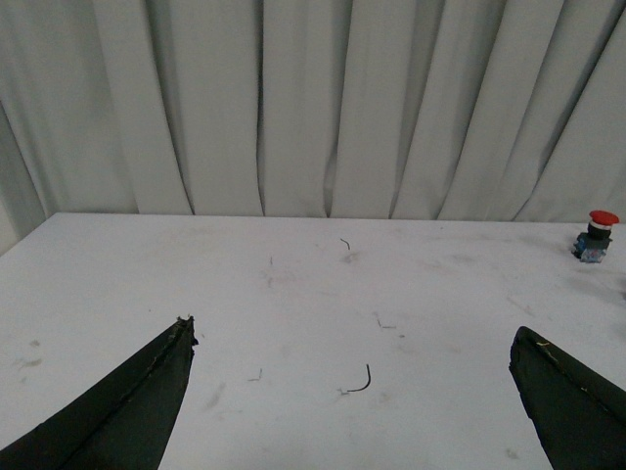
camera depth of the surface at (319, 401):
37.7 cm
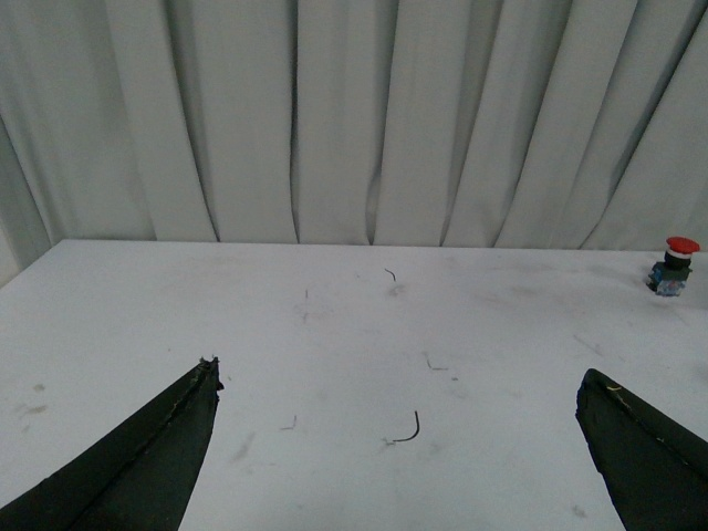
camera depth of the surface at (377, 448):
38.2 cm
